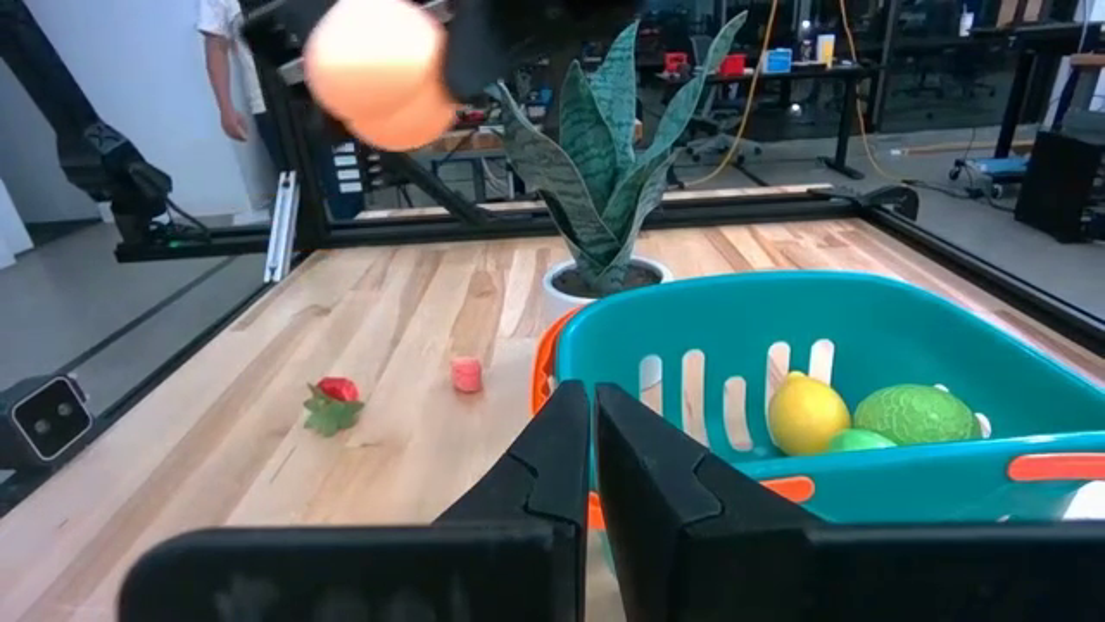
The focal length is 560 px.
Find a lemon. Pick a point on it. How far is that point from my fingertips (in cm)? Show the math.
Where the fingertips would meet: at (606, 407), depth ≈ 10.9 cm
Lemon: at (807, 415), depth ≈ 28.7 cm
Forward = object depth - fingertip depth = 28.7 - 10.9 = 17.8 cm
Right of the fingertips ≈ 12.1 cm
Down from the fingertips ≈ 3.5 cm
Distance = √(forward² + right² + down²) = √(17.8² + 12.1² + 3.5²) = 21.8 cm
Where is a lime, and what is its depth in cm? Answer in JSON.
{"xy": [917, 415], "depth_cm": 26.8}
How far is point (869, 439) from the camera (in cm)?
26.4
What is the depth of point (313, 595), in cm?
3.5
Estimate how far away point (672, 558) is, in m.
0.06
